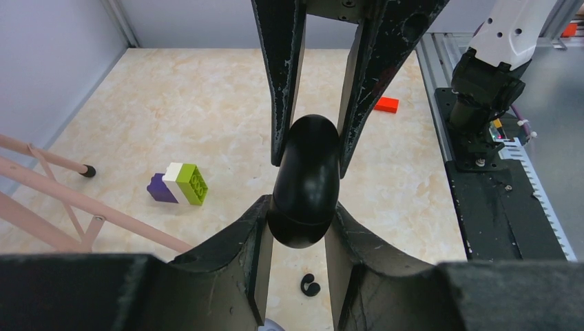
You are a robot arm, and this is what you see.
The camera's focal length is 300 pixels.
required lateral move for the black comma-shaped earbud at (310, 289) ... right
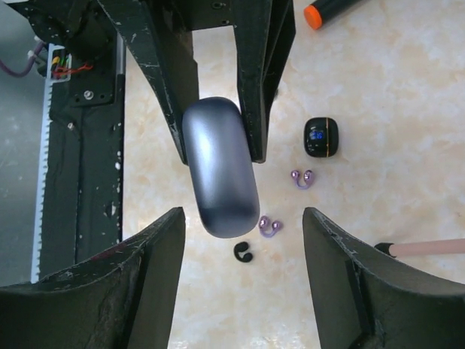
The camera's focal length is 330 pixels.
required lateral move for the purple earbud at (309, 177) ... right
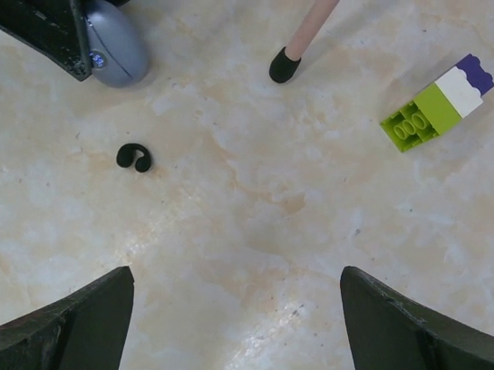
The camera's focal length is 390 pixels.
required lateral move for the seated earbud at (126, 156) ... left
